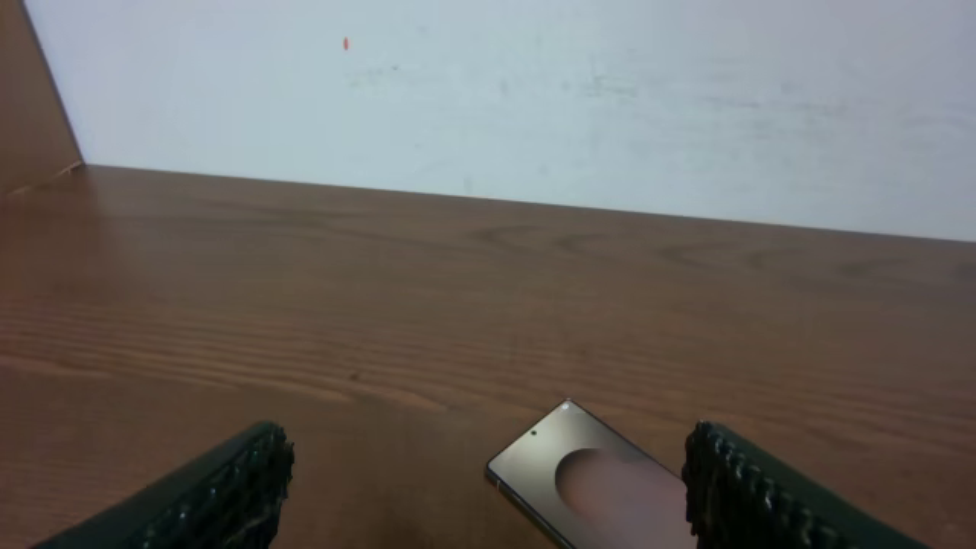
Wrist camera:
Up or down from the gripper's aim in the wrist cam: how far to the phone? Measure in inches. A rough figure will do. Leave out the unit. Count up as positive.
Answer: -6
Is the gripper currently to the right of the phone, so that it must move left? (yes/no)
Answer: No
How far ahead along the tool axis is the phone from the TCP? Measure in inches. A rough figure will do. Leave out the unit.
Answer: 5
